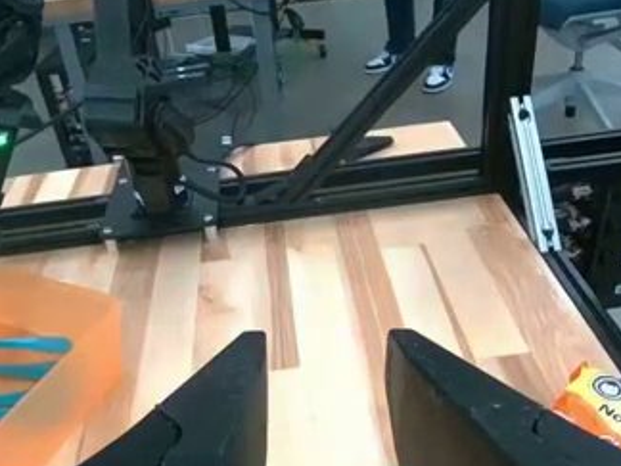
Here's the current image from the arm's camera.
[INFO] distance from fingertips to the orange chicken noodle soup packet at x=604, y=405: 0.354 metres
